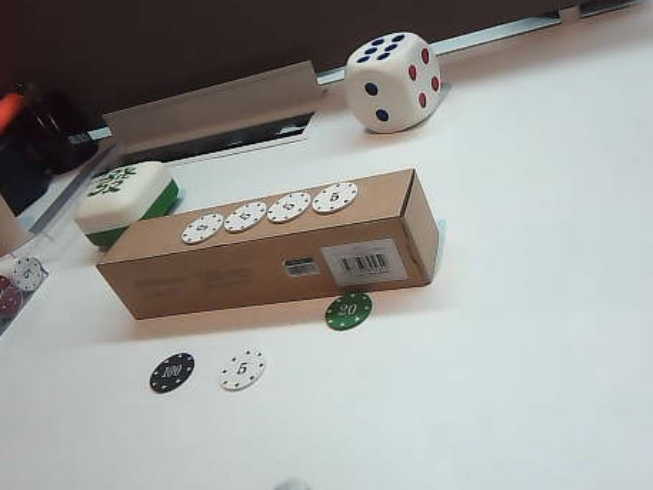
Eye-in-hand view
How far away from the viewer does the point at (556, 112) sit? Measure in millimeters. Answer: 616 millimeters
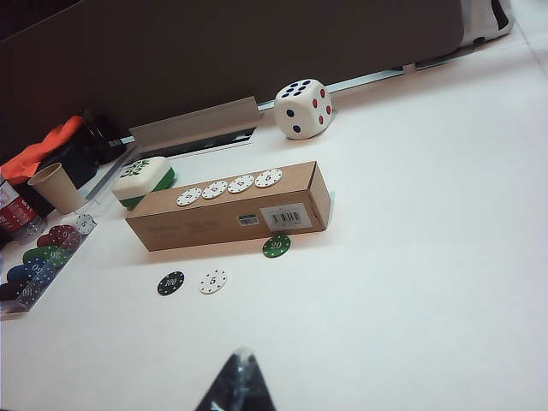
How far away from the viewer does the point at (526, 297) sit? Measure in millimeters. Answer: 332 millimeters
